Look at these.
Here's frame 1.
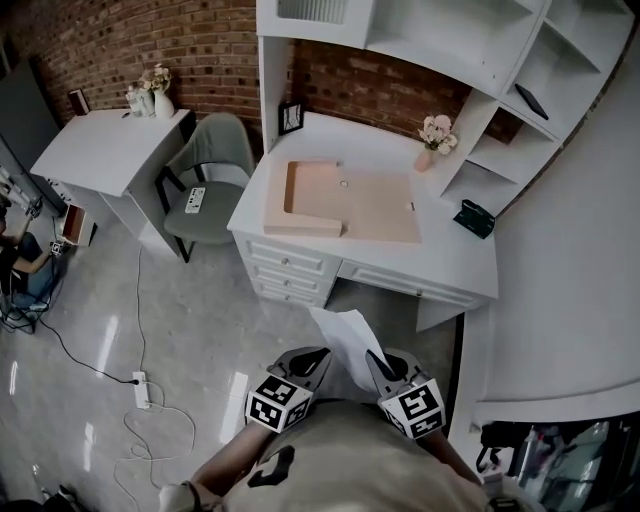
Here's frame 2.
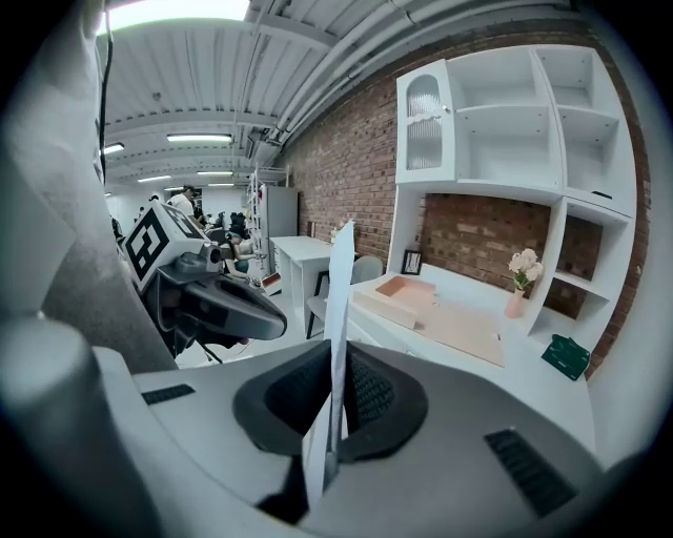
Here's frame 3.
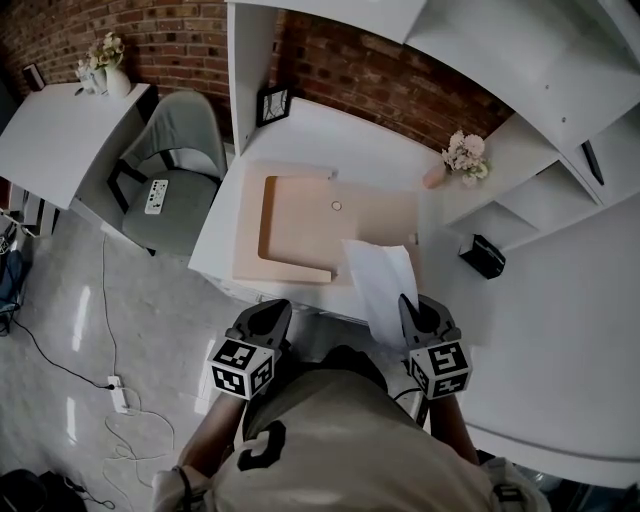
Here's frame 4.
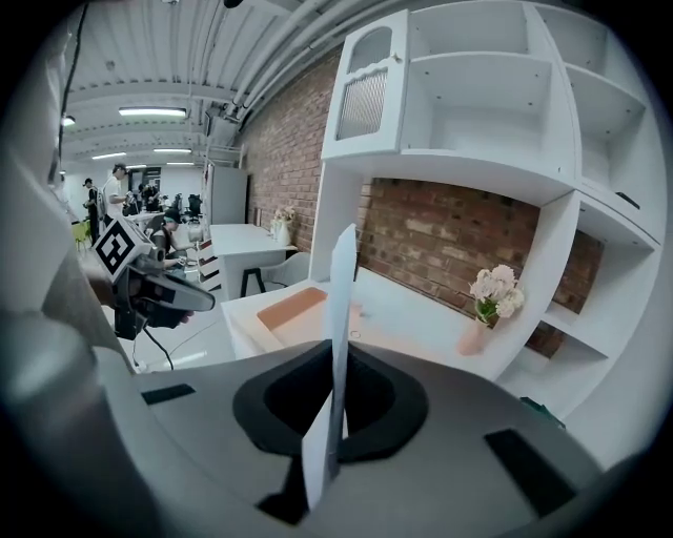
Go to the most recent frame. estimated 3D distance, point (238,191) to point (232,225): 0.62 metres
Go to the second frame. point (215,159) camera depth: 3.67 metres
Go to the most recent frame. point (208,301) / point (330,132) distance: 0.62 metres
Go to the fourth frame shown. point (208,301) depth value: 0.20 metres
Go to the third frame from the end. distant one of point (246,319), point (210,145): Point (210,145)
